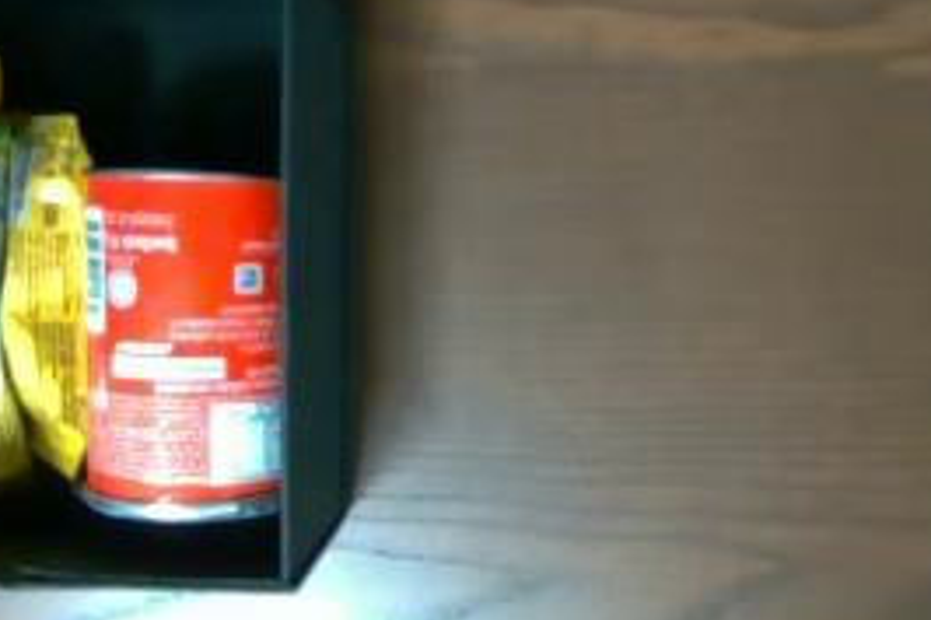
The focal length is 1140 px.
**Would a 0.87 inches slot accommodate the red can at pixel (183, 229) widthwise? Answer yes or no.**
No

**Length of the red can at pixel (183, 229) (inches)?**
3.9 inches

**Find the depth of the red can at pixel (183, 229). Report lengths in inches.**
12.9 inches

